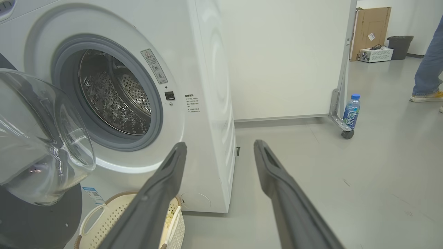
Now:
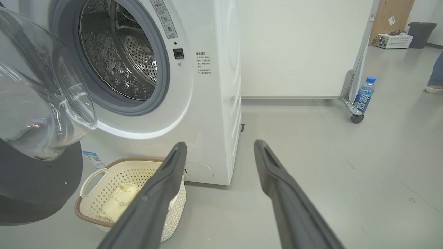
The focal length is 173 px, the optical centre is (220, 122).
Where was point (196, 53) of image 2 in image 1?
[185, 95]
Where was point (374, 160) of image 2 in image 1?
[367, 175]
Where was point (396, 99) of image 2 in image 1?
[383, 111]
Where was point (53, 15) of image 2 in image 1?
[55, 67]
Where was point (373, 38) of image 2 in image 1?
[356, 54]
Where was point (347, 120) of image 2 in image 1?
[339, 136]
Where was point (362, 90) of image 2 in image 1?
[349, 107]
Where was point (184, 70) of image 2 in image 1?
[175, 109]
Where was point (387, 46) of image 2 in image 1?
[370, 60]
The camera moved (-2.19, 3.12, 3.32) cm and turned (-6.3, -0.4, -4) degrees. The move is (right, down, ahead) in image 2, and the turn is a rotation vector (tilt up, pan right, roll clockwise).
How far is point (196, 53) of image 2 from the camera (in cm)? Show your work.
Same point in image 1: (185, 95)
Lens distortion: small
Corrected for the turn = (185, 95) rotated by (6.3, 0.4, 4) degrees = (188, 73)
Parallax in y = 73 − 53 = 20 px
Pixels from centre = 73 − 122 = -49 px
Depth = (focal length × move down − pixels from centre × move ahead) ÷ parallax = (173 × 3.12 − (-49) × 3.32) ÷ 20 = (539.76 − (-162.68)) ÷ 20 = 702.44 ÷ 20 = 35.1 cm
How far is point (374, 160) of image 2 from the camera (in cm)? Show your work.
Same point in image 1: (367, 175)
Lens distortion: small
Corrected for the turn = (367, 175) rotated by (6.3, 0.4, 4) degrees = (361, 165)
Parallax in x = 361 − 374 = -13 px
Pixels from centre = 361 − 220 = 141 px
Depth = (focal length × move right − pixels from centre × move ahead) ÷ parallax = (173 × (-2.19) − 141 × 3.32) ÷ (-13) = (-378.87 − 468.12) ÷ (-13) = -846.99 ÷ (-13) = 65.2 cm
